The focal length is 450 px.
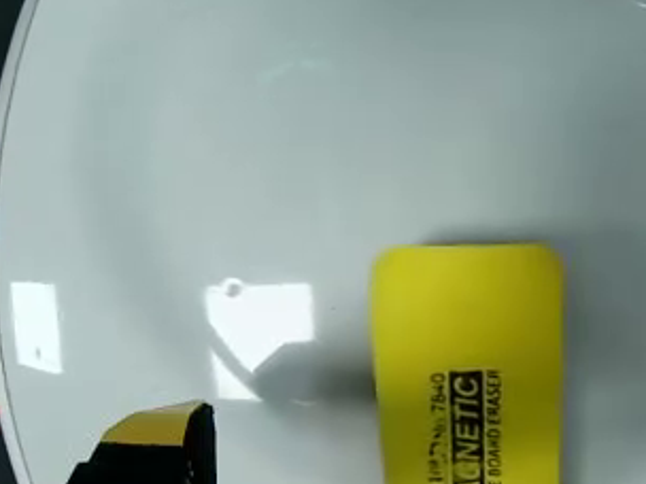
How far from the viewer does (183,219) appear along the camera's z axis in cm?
15.7

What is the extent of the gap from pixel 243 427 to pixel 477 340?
9.0 cm

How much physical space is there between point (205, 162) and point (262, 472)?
11.0 cm

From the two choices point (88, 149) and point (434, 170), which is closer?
point (434, 170)

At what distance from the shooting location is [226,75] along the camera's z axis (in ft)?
0.514

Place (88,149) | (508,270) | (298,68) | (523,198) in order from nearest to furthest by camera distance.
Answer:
(508,270)
(523,198)
(298,68)
(88,149)

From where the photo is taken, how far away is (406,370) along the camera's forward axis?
109 millimetres

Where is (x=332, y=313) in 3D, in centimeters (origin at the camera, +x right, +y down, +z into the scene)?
(0.3, 2.2, 14.0)

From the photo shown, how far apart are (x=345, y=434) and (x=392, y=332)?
0.049m

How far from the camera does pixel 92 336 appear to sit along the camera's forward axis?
0.168 meters

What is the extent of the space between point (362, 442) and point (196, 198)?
9.9 cm

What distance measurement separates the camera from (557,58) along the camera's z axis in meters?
0.125

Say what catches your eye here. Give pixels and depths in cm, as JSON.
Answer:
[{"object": "whiteboard", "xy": [417, 20], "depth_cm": 13.9}, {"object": "eraser", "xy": [466, 412], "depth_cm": 10.4}]

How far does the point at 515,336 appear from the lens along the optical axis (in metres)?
0.102

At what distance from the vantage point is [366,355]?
137 mm

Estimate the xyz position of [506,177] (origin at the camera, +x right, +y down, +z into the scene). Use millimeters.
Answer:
(56, -20, 128)

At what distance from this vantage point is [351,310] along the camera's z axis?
13.9 centimetres

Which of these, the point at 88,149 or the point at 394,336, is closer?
the point at 394,336
